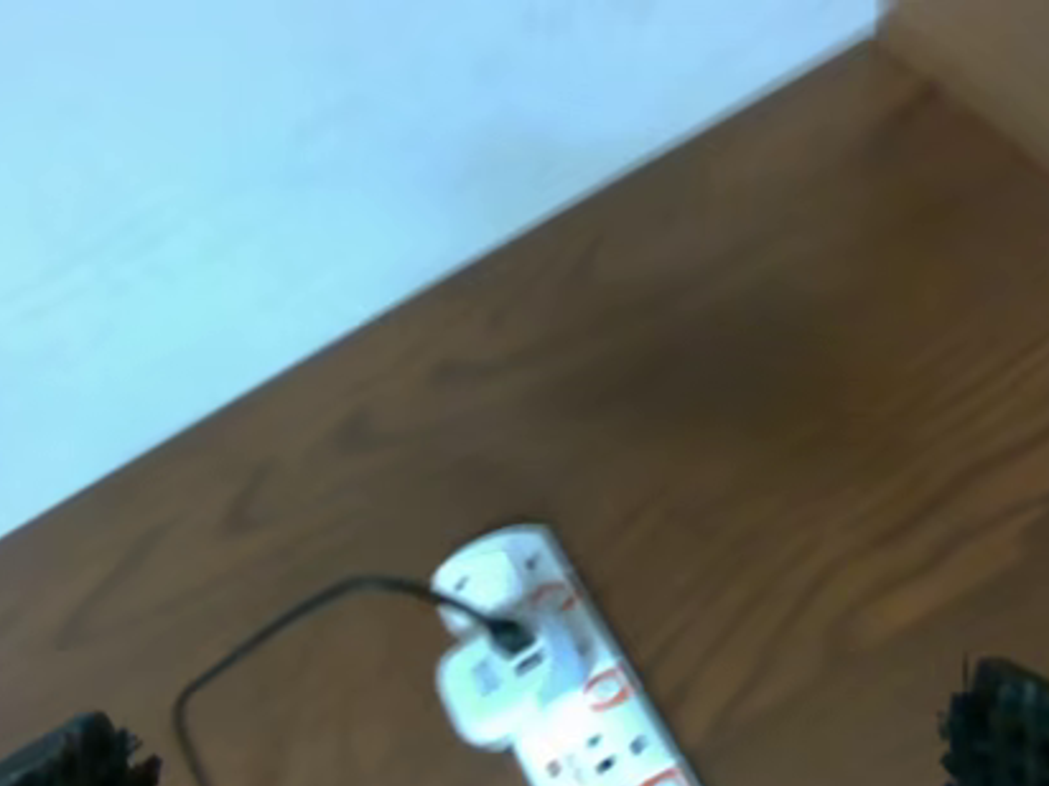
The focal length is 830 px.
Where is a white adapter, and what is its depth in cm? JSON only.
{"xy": [553, 703], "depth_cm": 38.4}
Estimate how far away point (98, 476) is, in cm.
58.6
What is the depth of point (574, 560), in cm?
45.5
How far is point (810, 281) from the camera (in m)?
0.489
